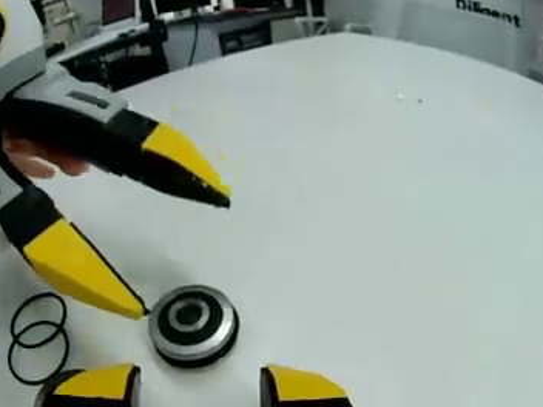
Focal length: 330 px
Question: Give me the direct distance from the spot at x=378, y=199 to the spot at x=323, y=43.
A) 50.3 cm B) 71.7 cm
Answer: B)

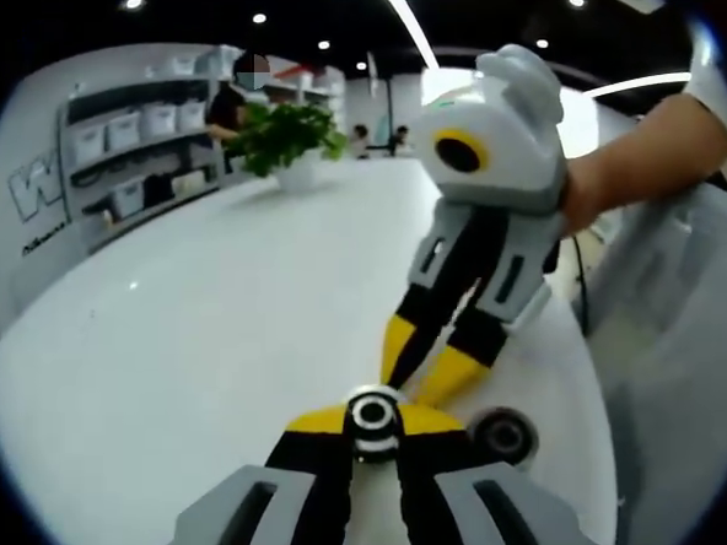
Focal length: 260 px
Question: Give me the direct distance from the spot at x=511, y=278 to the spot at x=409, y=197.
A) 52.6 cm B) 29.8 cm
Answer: A)

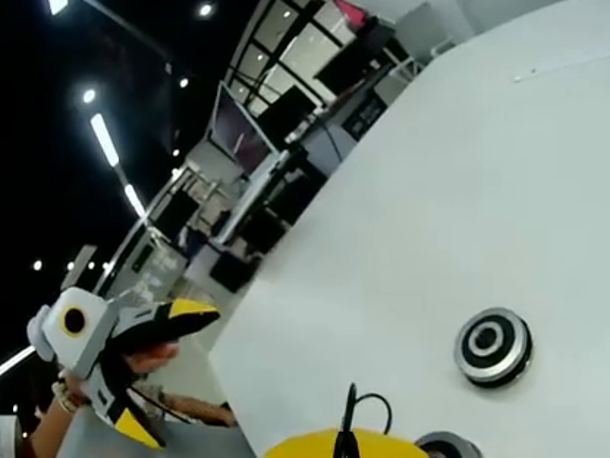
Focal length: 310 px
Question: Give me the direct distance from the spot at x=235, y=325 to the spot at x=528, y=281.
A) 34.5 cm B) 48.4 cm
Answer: B)

